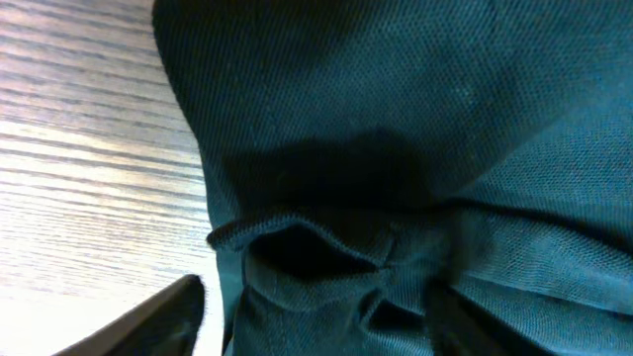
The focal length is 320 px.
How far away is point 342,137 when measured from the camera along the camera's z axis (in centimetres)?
8.9

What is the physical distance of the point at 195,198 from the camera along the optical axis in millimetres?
112

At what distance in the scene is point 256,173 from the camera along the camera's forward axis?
95 millimetres

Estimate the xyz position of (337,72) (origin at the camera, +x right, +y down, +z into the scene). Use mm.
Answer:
(5, -24, 72)

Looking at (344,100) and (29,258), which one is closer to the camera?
(344,100)

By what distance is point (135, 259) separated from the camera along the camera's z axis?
0.143 m

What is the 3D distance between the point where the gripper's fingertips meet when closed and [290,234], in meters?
0.019

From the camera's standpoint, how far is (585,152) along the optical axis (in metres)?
0.087

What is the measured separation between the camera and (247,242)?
0.098 m

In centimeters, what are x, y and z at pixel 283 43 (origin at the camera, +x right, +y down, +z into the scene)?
(-0.7, -2.9, 6.9)

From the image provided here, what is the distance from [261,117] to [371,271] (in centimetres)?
5.6

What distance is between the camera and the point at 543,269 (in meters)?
0.108

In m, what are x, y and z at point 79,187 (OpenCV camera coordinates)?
(-0.084, 0.003, 0.112)

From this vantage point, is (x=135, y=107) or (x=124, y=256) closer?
(x=135, y=107)

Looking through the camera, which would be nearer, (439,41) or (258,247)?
(439,41)

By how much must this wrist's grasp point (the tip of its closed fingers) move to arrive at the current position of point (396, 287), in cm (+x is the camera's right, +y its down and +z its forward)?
(2.7, 0.3, 1.2)

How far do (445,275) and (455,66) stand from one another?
7.0 centimetres

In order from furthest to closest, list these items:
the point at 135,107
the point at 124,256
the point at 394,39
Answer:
the point at 124,256 > the point at 135,107 > the point at 394,39

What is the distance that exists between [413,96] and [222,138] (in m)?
0.050

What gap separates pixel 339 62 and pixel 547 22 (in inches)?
1.70

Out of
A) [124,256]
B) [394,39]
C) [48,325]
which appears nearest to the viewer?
[394,39]

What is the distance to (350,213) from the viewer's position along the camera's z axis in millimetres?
96

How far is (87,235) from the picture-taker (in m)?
0.132

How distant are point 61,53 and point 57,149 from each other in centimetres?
3.6

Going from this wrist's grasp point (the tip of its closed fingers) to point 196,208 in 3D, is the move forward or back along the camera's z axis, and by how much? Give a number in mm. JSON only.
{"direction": "forward", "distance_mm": 21}

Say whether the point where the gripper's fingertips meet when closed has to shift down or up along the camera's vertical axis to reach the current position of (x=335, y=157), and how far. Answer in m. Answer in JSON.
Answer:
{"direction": "up", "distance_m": 0.040}

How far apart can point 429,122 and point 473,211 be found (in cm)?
3.7
